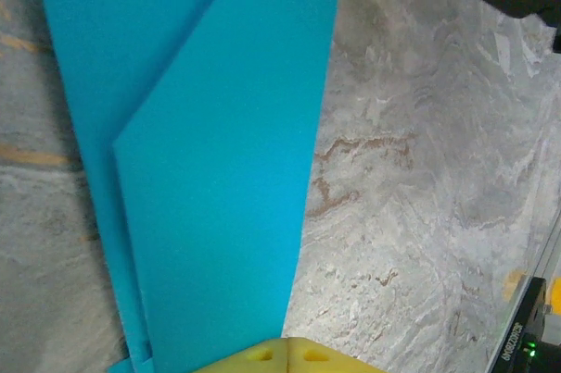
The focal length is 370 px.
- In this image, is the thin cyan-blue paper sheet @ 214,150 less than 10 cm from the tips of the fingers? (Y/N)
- Y
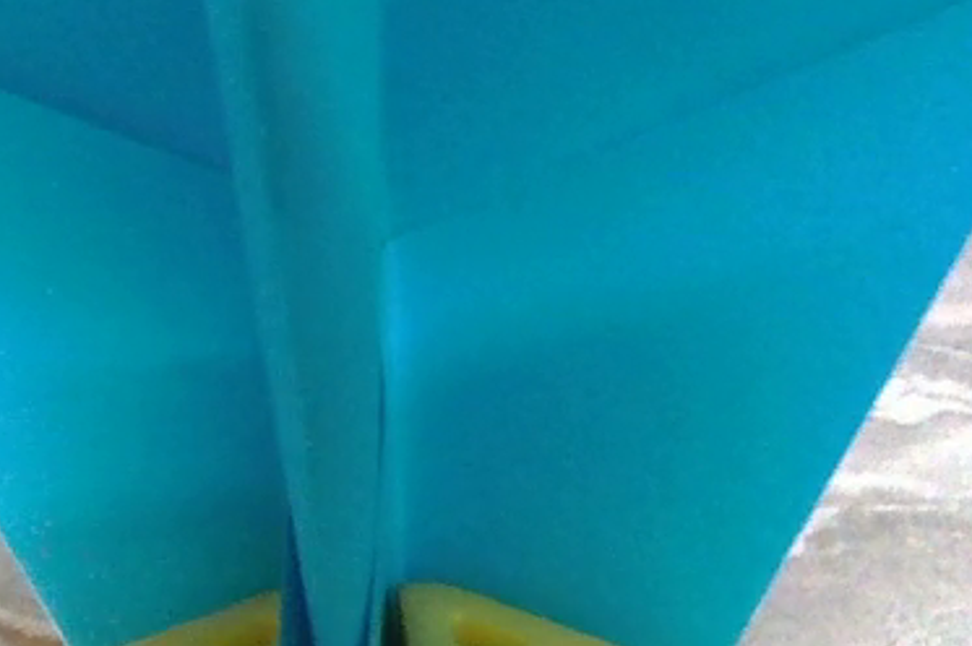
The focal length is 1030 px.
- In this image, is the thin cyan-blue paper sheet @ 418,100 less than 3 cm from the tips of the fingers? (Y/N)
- N
